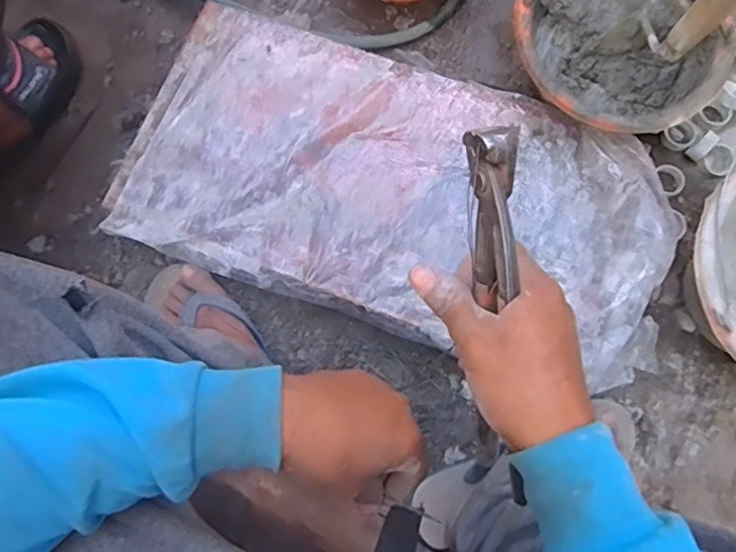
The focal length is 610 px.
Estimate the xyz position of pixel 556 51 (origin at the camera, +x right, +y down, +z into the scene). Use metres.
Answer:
(0.231, -0.276, 0.714)

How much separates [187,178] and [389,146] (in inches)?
10.12

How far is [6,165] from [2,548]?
2.156ft

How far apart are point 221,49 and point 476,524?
64.2 centimetres

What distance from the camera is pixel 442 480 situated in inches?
29.65

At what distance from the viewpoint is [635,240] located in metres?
0.691

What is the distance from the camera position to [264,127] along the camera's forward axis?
30.36 inches

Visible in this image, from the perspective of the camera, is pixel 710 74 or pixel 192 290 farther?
pixel 192 290

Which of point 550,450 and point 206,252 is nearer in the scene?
point 550,450

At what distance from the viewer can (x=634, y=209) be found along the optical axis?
27.74 inches

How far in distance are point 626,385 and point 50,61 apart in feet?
2.893

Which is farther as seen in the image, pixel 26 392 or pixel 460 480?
pixel 460 480

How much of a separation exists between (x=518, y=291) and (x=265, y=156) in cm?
50.3

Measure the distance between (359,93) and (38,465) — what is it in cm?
56.5

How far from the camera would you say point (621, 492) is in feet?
0.960

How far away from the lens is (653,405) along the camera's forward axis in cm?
75.4

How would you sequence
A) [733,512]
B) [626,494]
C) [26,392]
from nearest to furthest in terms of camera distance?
[626,494]
[26,392]
[733,512]

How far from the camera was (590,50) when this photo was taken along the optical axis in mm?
719

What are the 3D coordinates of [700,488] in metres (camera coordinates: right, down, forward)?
(0.393, 0.246, 0.739)

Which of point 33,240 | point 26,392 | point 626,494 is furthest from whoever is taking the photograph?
point 33,240

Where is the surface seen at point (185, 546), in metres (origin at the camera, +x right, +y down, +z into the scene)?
(-0.109, 0.160, 0.394)

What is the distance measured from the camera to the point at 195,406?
347 millimetres

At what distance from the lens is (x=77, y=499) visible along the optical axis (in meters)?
0.332
